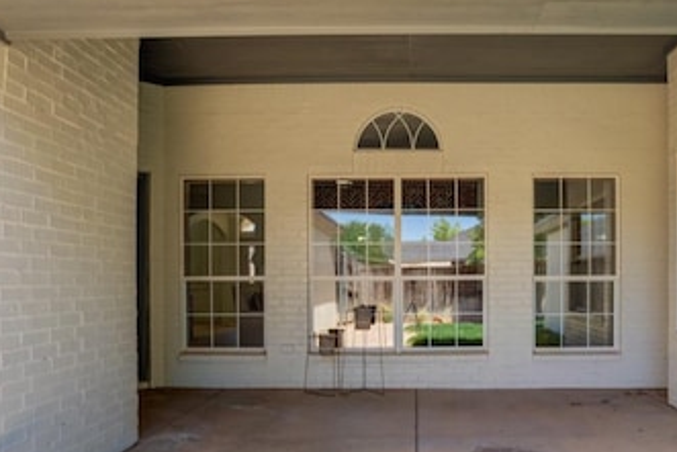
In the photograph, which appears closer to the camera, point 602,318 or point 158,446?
point 158,446

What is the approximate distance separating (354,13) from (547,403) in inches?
210

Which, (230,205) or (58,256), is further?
(230,205)

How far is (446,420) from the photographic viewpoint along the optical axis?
652cm

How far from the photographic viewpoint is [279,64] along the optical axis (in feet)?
27.5

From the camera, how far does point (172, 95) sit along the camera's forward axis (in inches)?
356

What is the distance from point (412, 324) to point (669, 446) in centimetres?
384

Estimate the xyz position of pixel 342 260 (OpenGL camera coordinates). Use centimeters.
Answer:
(8, -50, -867)

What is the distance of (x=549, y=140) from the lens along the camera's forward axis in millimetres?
8397

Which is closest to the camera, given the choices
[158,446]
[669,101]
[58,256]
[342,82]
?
[58,256]

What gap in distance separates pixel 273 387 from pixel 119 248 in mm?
3530

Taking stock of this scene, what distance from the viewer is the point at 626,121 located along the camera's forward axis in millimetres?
8307

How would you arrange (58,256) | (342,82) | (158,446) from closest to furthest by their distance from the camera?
(58,256)
(158,446)
(342,82)

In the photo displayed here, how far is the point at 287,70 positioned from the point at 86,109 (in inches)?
144

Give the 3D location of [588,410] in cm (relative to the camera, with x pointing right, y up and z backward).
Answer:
(289, -213, -681)

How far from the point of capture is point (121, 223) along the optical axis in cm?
583

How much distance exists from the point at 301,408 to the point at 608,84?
5898 millimetres

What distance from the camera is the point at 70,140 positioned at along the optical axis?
5.09 meters

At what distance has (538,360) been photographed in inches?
320

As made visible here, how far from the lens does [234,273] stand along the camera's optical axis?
8.85 metres

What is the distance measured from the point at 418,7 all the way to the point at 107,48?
3.03 metres

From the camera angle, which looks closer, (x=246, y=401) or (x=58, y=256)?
(x=58, y=256)

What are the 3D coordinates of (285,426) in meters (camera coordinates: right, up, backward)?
(-0.54, -2.10, -6.45)
